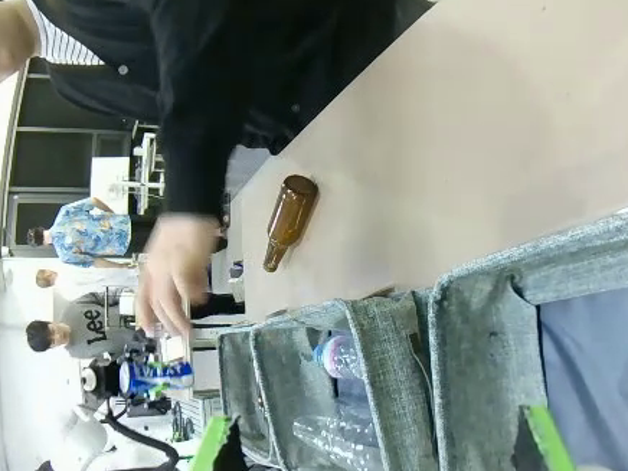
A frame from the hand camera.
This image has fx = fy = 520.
pixel (424, 18) camera depth ... 55.3 centimeters.
distance camera to pixel (490, 185) ... 45.5 centimeters.
pixel (533, 62) distance from lens ... 40.4 centimeters.
direct distance pixel (589, 303)–pixel (571, 7) ... 24.1 centimeters.
larger camera distance pixel (450, 154) or pixel (589, 303) ... Pixel (450, 154).
pixel (571, 7) range from camera ... 36.2 centimeters.
